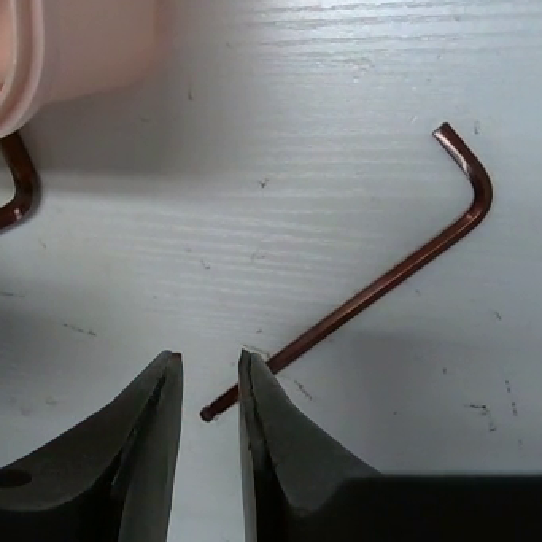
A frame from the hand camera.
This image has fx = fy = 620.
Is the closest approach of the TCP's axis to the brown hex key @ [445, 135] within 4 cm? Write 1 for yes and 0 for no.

0

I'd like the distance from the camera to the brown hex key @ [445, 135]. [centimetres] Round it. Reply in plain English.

Roughly 21 cm from the viewpoint.

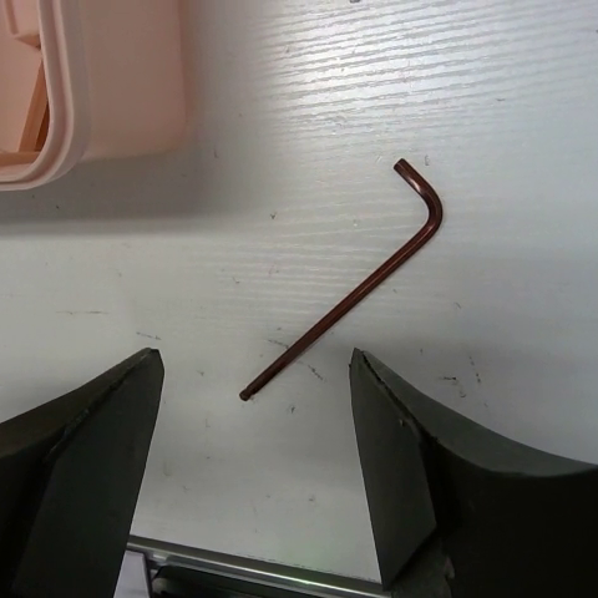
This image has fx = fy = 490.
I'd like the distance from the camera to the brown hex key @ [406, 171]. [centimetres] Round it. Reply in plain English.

Roughly 21 cm from the viewpoint.

